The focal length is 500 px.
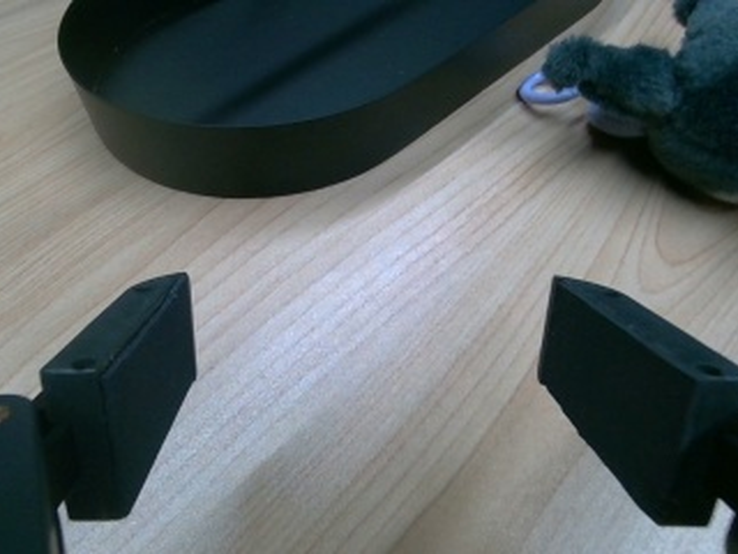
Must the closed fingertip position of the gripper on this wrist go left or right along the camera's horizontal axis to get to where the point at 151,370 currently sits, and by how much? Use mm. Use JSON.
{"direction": "left", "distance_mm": 34}

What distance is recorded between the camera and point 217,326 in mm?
144

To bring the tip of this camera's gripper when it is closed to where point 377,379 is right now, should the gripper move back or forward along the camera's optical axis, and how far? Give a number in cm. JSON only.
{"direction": "forward", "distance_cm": 2.3}

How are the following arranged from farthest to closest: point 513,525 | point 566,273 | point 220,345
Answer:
point 566,273 > point 220,345 > point 513,525

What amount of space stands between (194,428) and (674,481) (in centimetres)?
10.3

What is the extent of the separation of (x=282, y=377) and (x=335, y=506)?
0.04m

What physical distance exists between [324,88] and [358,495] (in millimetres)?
159

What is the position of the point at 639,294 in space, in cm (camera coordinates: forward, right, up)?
(15.7, 8.0, -0.5)

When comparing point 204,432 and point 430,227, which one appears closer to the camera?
point 204,432

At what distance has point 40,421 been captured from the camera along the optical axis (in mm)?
61

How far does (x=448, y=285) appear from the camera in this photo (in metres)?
0.16

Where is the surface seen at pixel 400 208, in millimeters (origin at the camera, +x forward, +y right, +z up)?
(174, 10, 23)

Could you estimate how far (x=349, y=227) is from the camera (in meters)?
0.17

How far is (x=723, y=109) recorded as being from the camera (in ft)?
0.51

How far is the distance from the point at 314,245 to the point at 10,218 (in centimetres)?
11.0

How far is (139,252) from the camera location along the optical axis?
0.16 meters

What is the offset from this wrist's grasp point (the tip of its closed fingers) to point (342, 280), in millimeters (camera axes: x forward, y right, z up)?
(42, -7, 6)

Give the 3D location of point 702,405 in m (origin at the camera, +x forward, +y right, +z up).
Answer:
(0.067, 0.042, -0.016)

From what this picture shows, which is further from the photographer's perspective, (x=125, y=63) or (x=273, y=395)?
(x=125, y=63)

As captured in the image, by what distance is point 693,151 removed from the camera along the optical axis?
16.4 cm

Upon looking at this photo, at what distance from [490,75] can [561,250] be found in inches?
3.45

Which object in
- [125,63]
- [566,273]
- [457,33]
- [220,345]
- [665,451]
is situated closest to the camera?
[665,451]

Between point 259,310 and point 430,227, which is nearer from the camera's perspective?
point 259,310

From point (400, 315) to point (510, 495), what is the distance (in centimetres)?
5.5

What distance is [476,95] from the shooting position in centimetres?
21.2

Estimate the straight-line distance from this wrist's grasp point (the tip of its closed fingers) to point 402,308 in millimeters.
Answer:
38

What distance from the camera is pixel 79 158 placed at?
0.603 ft
